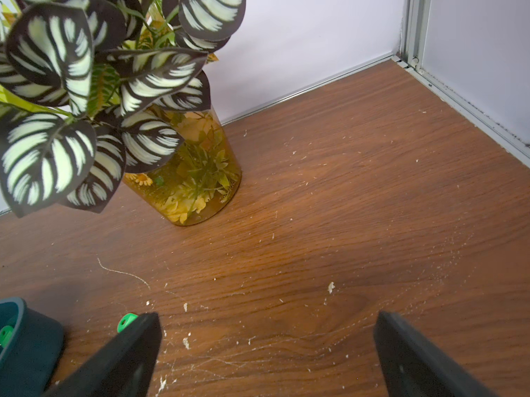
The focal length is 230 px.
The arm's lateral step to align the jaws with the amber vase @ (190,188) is 95 mm to the left.
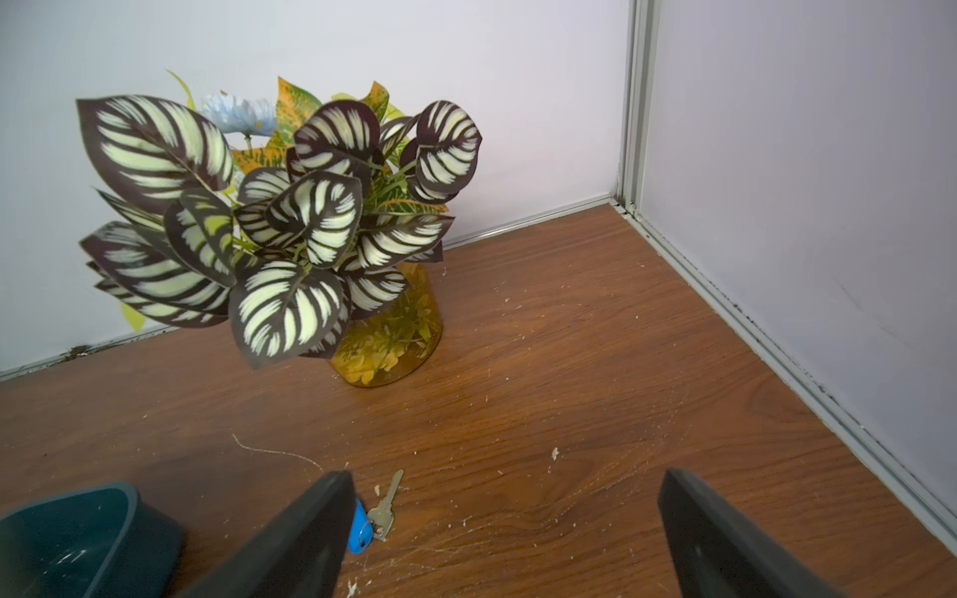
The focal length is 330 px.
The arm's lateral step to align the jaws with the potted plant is 132 mm to the left.
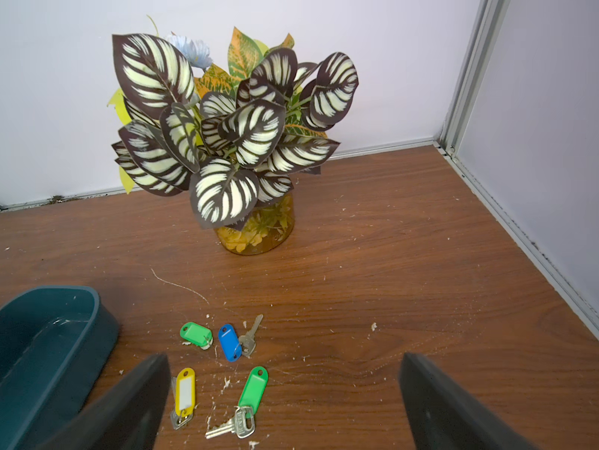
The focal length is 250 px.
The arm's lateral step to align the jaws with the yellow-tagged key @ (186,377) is 112 mm to the left.
